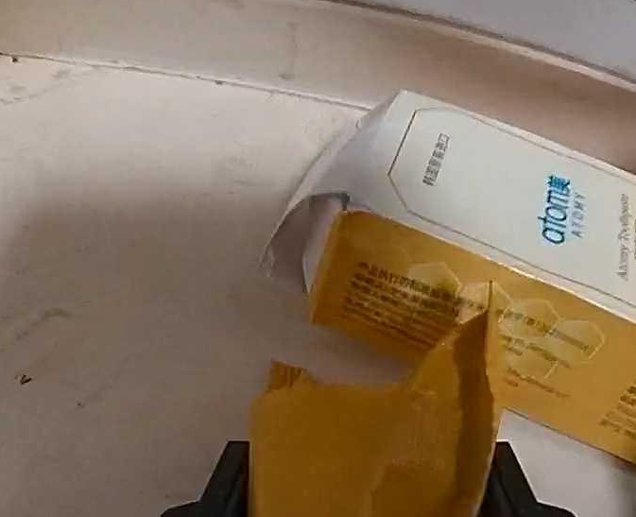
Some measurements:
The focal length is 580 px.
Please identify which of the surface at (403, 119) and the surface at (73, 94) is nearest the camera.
surface at (403, 119)
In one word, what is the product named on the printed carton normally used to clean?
Teeth
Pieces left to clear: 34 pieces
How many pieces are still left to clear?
34 pieces
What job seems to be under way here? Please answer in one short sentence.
A gripper seems to be picking up a torn yellow piece of packaging.
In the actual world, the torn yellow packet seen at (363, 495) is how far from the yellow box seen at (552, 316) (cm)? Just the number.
5.7
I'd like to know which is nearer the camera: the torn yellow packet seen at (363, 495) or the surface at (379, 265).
torn yellow packet seen at (363, 495)
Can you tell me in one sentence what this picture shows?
A torn white and golden-yellow Atomy toothpaste box lies on a pale, slightly dirty surface, with a torn yellow piece between two black gripper fingers in front of it.
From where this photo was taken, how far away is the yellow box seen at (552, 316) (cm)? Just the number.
11.3
